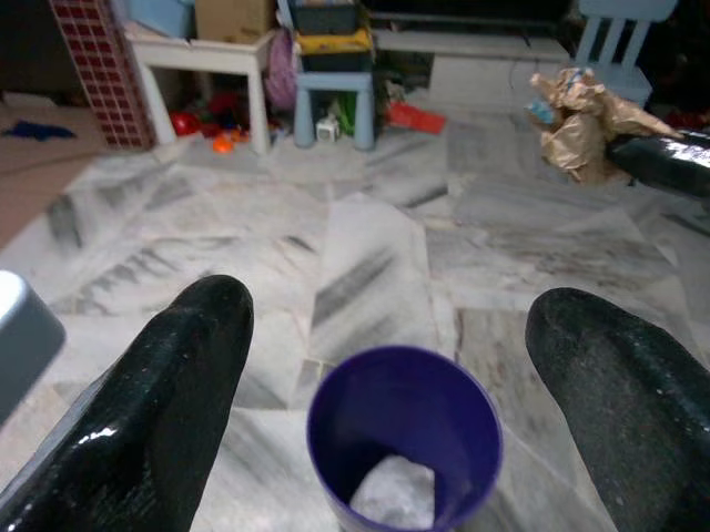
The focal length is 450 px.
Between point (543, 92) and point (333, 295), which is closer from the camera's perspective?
point (543, 92)

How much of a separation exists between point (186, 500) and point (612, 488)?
6.9cm

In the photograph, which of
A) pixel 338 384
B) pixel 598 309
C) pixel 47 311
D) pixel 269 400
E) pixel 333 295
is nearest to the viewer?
pixel 598 309

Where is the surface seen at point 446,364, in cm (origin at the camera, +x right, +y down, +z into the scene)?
(14.6, 16.3, 75.1)

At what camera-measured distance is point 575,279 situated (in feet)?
4.559

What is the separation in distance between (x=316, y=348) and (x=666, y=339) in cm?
108.8

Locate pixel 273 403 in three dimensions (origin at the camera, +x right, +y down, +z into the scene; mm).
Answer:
(-197, 311, 1016)

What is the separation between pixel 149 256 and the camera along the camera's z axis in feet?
4.430

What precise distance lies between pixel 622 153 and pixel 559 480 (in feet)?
2.814

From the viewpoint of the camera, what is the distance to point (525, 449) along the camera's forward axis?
978 mm

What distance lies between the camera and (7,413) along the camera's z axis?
8.82 inches

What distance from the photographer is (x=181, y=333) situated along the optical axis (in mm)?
72

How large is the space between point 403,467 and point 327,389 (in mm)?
296

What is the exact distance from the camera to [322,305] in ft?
4.059

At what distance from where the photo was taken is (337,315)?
121.4 centimetres

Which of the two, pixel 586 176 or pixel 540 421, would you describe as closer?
pixel 586 176

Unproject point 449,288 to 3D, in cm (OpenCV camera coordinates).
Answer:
(26.5, 6.3, 131.6)

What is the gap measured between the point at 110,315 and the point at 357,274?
684mm

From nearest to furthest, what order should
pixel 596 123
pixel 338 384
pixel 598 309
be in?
pixel 598 309, pixel 596 123, pixel 338 384

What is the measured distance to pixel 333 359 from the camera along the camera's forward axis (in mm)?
1109

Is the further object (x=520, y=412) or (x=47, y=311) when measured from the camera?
(x=520, y=412)

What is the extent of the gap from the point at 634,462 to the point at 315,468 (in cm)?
58.2

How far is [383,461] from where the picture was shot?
2.928 ft
